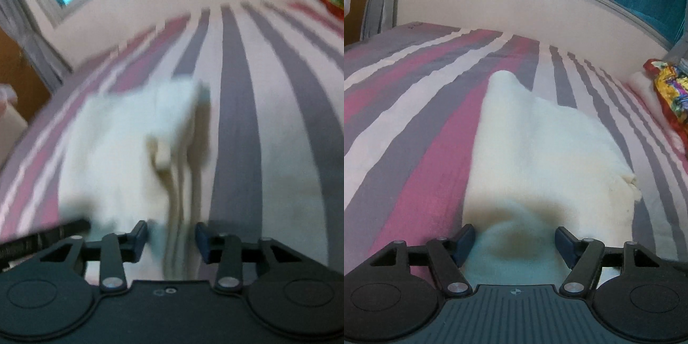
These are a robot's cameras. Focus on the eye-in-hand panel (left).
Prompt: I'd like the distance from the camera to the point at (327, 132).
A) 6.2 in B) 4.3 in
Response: A)

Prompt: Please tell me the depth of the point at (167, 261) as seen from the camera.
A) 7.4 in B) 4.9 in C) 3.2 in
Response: B)

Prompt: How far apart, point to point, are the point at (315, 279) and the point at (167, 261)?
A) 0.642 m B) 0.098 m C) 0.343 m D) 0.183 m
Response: B)

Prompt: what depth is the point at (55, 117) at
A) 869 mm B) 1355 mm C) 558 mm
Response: C)

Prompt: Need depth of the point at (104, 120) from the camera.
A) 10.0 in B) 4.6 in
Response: A)

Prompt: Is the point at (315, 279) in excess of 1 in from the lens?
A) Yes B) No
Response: A)

